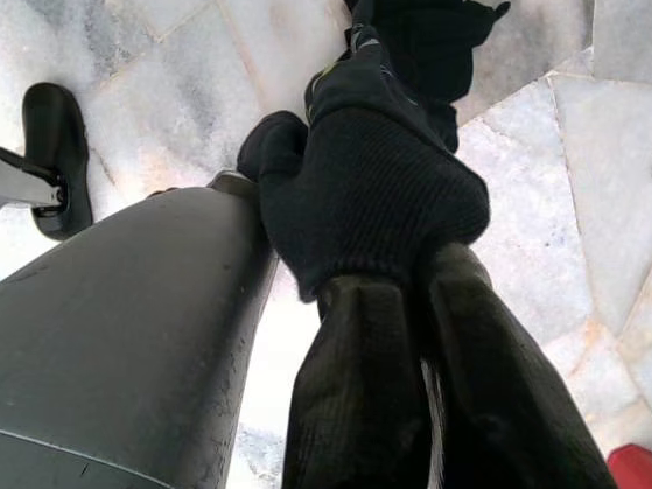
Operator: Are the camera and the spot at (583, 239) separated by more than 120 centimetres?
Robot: No.
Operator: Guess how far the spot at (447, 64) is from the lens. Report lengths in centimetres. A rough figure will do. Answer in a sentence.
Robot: The camera is separated from the spot at (447, 64) by 57 centimetres.
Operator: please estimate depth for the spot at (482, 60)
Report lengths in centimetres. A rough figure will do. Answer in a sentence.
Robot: The range from the camera to the spot at (482, 60) is 57 centimetres.
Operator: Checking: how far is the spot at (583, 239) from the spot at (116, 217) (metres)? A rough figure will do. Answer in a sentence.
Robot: The 3D distance between the spot at (583, 239) and the spot at (116, 217) comes to 0.65 metres.
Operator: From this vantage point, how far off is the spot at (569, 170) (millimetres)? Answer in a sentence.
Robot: In camera coordinates, the spot at (569, 170) has a depth of 617 millimetres.
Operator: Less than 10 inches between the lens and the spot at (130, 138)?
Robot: No.
